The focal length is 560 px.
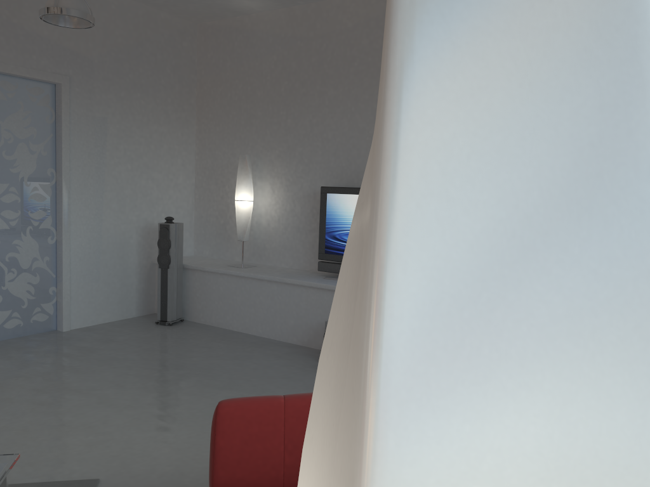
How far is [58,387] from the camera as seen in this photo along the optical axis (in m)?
4.15

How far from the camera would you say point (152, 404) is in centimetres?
390

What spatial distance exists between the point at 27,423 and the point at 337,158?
12.1 ft

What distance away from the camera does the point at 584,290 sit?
29 centimetres

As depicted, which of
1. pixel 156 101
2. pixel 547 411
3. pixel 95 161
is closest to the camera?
pixel 547 411

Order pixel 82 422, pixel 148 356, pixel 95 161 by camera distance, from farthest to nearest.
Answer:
pixel 95 161, pixel 148 356, pixel 82 422

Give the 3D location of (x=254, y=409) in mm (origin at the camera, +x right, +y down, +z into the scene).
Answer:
(-271, 642, 2178)

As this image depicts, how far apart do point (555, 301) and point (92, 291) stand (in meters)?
6.27

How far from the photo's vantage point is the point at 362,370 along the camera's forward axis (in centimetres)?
29

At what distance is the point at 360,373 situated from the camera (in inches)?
11.4

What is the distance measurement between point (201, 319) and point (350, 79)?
10.0ft

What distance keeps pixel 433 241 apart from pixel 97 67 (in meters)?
6.29

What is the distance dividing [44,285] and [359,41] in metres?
3.99

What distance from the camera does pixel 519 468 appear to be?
0.93 ft

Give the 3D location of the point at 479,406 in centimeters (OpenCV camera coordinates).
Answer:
(8, 8, 28)

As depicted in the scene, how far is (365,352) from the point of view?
0.29 metres

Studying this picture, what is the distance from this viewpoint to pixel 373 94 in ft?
18.4

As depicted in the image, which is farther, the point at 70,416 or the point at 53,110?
the point at 53,110

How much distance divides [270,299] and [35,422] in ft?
8.46

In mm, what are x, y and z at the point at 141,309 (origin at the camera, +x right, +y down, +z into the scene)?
(-2131, 769, 6528)

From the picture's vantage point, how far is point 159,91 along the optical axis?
6.49 metres

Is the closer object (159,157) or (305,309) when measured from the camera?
(305,309)
